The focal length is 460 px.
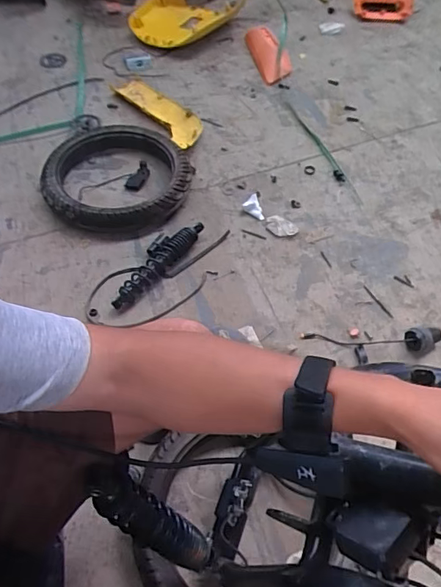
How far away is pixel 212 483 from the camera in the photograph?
0.793 m

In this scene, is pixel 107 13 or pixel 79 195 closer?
pixel 79 195

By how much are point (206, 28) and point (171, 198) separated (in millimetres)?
701

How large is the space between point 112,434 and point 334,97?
1.256 meters

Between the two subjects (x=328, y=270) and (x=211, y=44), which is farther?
(x=211, y=44)

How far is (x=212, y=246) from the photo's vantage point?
1.065 m

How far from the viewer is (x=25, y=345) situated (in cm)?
31.5

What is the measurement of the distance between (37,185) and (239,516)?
87.7cm

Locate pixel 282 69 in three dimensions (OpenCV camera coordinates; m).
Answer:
(0.190, -0.690, 1.418)

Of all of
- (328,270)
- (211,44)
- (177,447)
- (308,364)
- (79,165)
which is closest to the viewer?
(308,364)

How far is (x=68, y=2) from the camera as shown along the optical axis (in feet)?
5.082

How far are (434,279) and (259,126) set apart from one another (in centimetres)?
62.0

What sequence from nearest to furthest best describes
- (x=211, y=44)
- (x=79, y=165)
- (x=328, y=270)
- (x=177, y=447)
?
1. (x=177, y=447)
2. (x=328, y=270)
3. (x=79, y=165)
4. (x=211, y=44)

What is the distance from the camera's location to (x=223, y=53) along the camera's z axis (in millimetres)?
1410

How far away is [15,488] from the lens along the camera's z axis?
1.415 feet

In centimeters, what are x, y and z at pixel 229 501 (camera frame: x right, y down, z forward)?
(1.4, 32.3, 71.6)

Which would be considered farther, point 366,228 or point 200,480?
point 366,228

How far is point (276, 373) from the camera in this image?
348mm

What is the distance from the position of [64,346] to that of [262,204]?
2.887ft

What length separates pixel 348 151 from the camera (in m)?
1.260

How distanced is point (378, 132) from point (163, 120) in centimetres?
60.0

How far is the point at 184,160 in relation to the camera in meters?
1.158

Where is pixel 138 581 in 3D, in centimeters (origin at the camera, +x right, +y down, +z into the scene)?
(-12.5, 44.4, 71.0)
